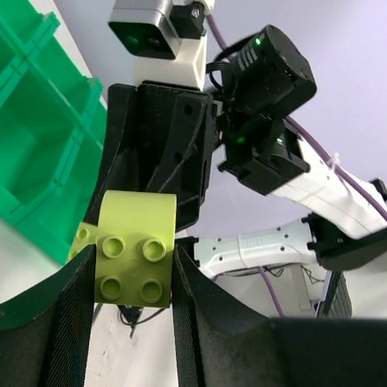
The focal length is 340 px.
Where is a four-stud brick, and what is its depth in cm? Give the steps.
Pixel: (135, 260)
Edges: (117, 304), (126, 190)
Apparent size = sqrt((126 - 117)^2 + (304 - 190)^2) = 114 px
Actual size: about 4.6 cm
Distance = focal length * actual size / apparent size = 340 * 4.6 / 114 = 13.7 cm
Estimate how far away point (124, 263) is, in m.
0.134
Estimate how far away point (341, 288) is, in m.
0.804
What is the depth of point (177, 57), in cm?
24.1
